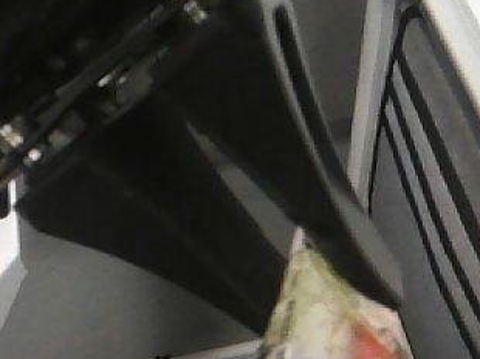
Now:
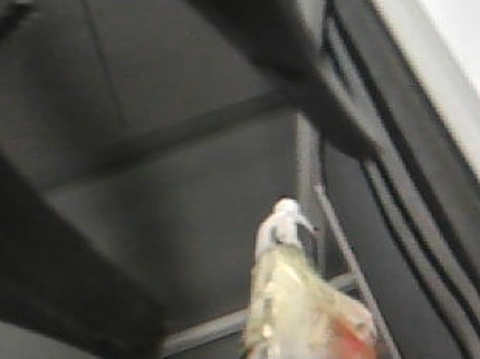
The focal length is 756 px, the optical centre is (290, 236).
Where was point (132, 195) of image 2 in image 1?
hidden
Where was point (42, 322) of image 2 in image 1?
moved
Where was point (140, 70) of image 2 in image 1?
hidden
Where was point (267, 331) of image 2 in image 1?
moved
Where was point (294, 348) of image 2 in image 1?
moved
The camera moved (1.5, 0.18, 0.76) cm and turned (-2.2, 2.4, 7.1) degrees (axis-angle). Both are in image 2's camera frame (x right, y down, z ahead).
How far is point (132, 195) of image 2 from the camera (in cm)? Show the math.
Same point in image 1: hidden, so can't triangulate
Depth ≈ 137.3 cm
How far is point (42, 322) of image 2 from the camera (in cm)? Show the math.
Same point in image 1: it moved, so can't triangulate
Depth ≈ 15.5 cm
